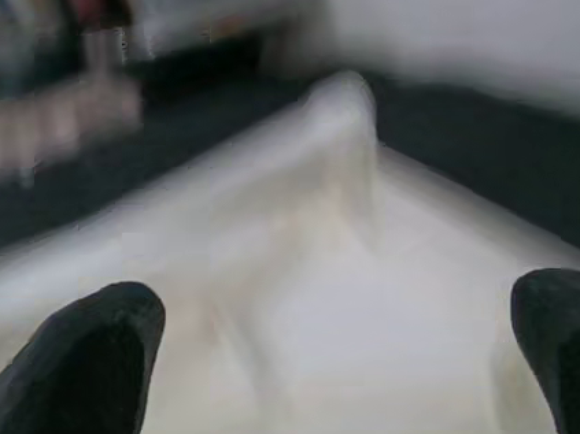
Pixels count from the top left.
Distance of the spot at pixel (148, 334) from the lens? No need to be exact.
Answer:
Around 94 mm.
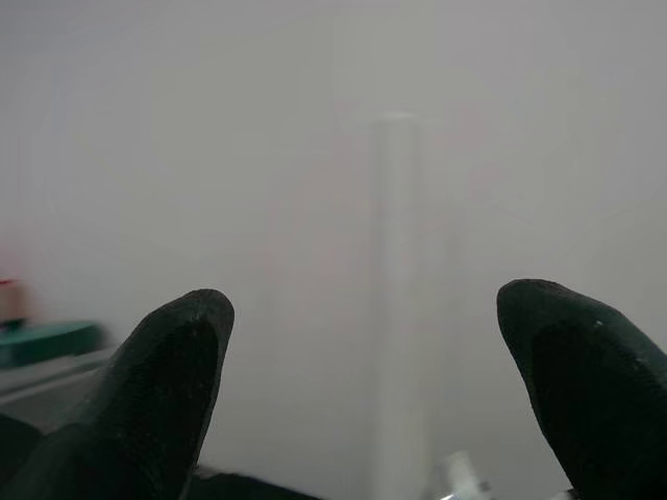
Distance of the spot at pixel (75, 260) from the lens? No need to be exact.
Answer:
Around 846 mm.
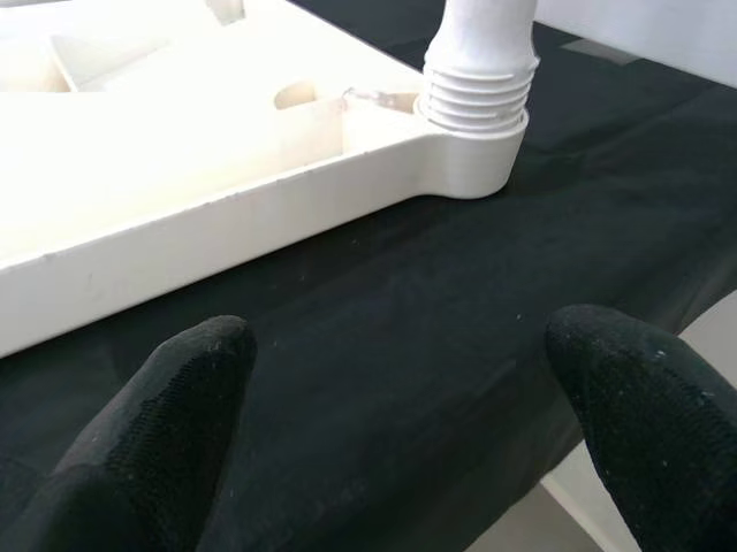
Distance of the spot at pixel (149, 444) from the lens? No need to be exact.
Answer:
Around 62 mm.
